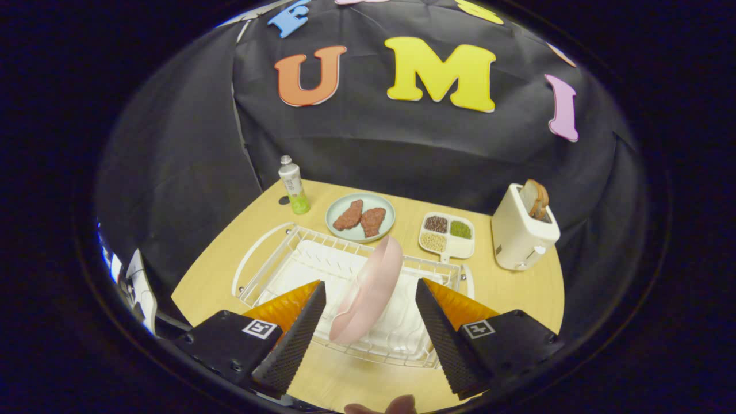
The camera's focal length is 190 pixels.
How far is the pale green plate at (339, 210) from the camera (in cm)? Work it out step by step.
Actual size ≈ 21.0 cm
Edge pixels: (325, 217), (395, 217)
Apparent size = 395 - 325 = 70 px
Distance = focal length × actual size / apparent size = 190 × 21.0 / 70 = 57.0 cm
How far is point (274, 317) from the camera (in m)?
0.079
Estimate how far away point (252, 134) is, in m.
0.652
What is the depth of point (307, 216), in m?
0.563
